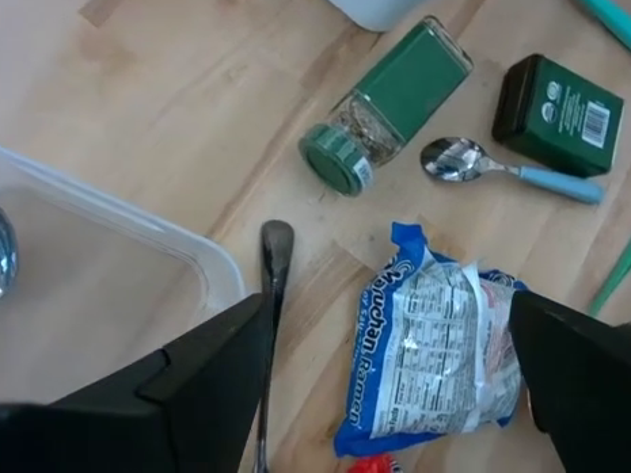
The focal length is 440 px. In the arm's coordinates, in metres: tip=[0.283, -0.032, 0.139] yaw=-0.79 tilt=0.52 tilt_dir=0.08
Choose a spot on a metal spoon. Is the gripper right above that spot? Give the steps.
Metal spoon: pixel (277, 233)
Going straight down, the gripper lands at: (281, 277)
Gap right in the picture ≈ -0.002 m
Gap up in the picture ≈ 0.025 m
Picture right, in the arm's axes = (cos(yaw), sin(yaw)) = (cos(-0.79), sin(-0.79)) = (0.704, -0.710)
Picture up, in the arm's axes = (-sin(yaw), cos(yaw)) = (0.710, 0.704)
Move = gap right · picture right + gap up · picture up = -0.002 · (0.704, -0.710) + 0.025 · (0.710, 0.704) = (0.016, 0.019) m
New position = tip + move = (0.283, -0.032) + (0.016, 0.019) = (0.299, -0.013) m
Distance to move = √(0.016² + 0.019²) = 0.025 m
Lined up (within 0.02 m)? 0.025 ≥ 0.02, so no
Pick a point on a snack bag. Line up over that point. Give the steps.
Snack bag: pixel (434, 384)
Going straight down, the gripper lands at: (281, 277)
Gap right in the picture ≈ 0.075 m
Gap up in the picture ≈ -0.056 m
Picture right, in the arm's axes = (cos(yaw), sin(yaw)) = (cos(-0.79), sin(-0.79)) = (0.704, -0.710)
Picture up, in the arm's axes = (-sin(yaw), cos(yaw)) = (0.710, 0.704)
Move = gap right · picture right + gap up · picture up = 0.075 · (0.704, -0.710) + (-0.056) · (0.710, 0.704) = (0.013, -0.093) m
New position = tip + move = (0.283, -0.032) + (0.013, -0.093) = (0.296, -0.125) m
Distance to move = √(0.013² + (-0.093)²) = 0.094 m
Lined up before moving (within 0.02 m)? 0.094 ≥ 0.02, so no
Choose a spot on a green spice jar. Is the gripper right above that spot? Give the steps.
Green spice jar: pixel (386, 107)
Going straight down, the gripper lands at: (281, 277)
Gap right in the picture ≈ 0.050 m
Gap up in the picture ≈ 0.091 m
Picture right, in the arm's axes = (cos(yaw), sin(yaw)) = (cos(-0.79), sin(-0.79)) = (0.704, -0.710)
Picture up, in the arm's axes = (-sin(yaw), cos(yaw)) = (0.710, 0.704)
Move = gap right · picture right + gap up · picture up = 0.050 · (0.704, -0.710) + 0.091 · (0.710, 0.704) = (0.100, 0.029) m
New position = tip + move = (0.283, -0.032) + (0.100, 0.029) = (0.383, -0.003) m
Distance to move = √(0.100² + 0.029²) = 0.104 m
Lined up (within 0.02 m)? 0.104 ≥ 0.02, so no
